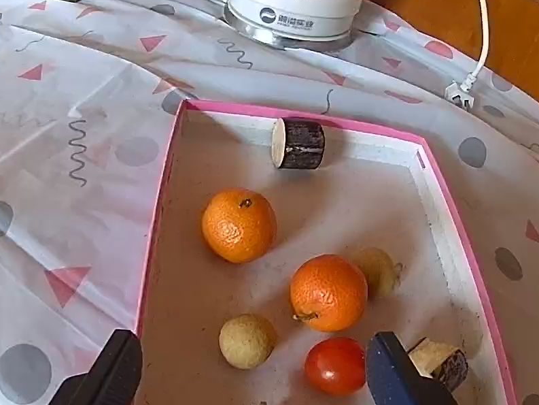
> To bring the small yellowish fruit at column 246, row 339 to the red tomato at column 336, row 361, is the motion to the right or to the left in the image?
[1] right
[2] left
[1] right
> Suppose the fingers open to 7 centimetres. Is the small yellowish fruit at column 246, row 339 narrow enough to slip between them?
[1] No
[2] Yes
[2] Yes
